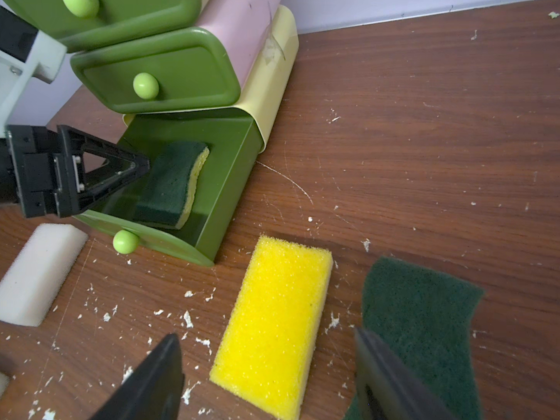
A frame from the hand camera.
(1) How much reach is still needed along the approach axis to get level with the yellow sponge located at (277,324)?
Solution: about 8cm
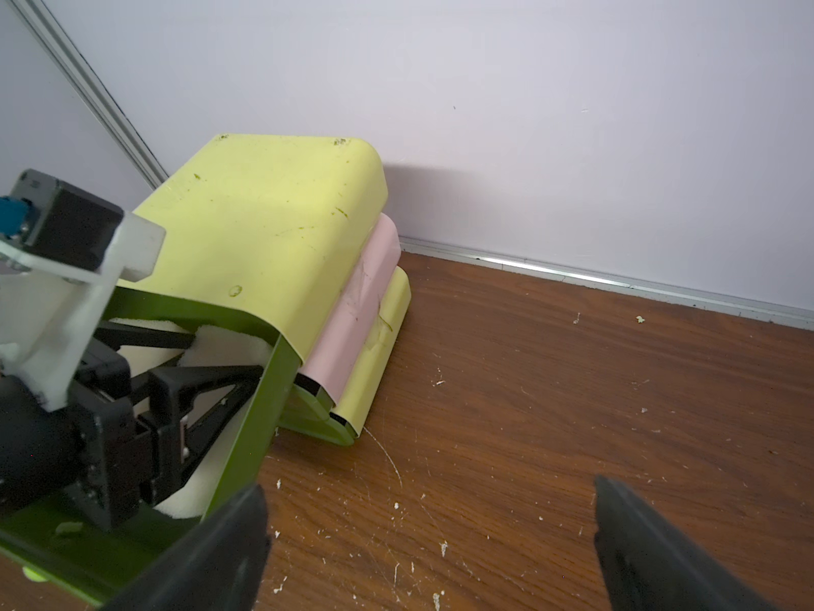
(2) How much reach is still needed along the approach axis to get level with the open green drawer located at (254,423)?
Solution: about 10cm
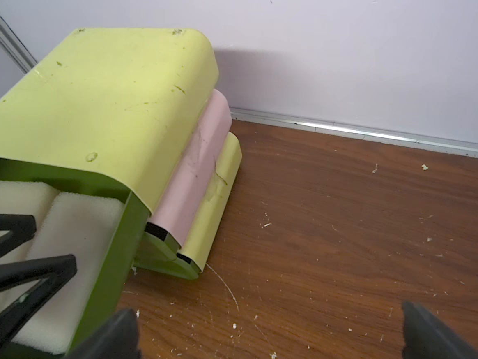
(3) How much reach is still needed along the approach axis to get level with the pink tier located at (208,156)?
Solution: about 27cm
